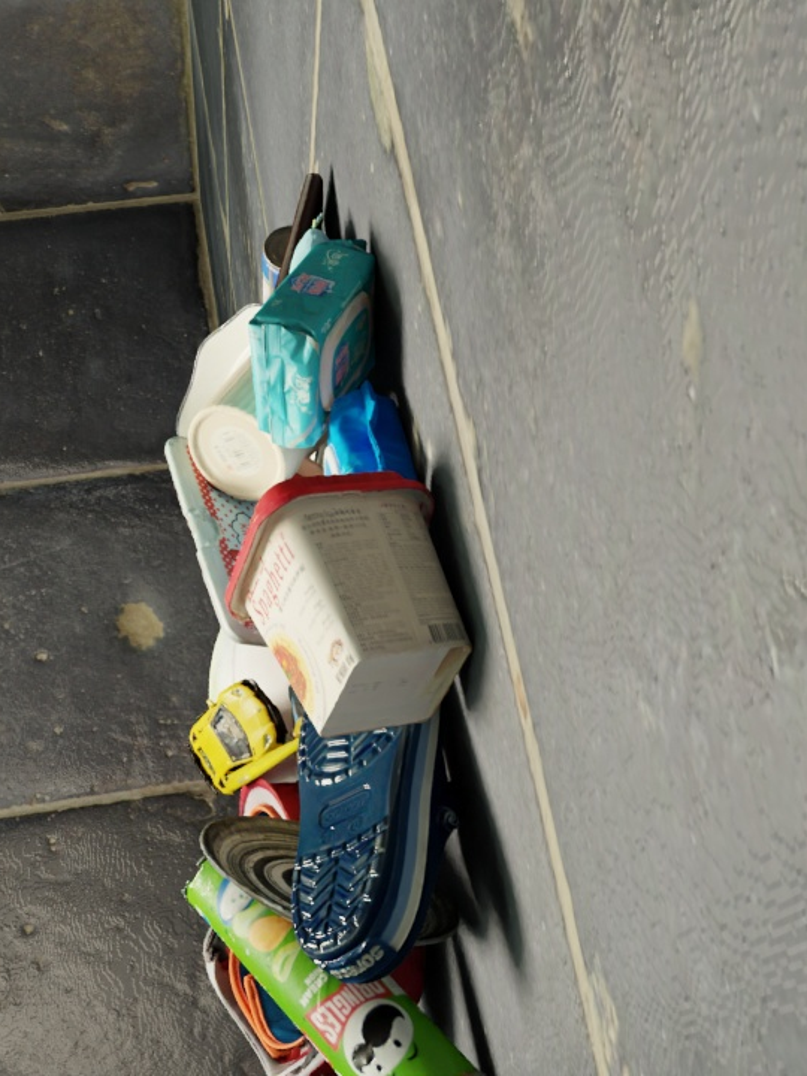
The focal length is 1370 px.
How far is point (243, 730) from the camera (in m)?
1.09
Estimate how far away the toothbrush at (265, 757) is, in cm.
100.2
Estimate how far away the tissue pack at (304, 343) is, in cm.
91.7
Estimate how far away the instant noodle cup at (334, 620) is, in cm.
79.2
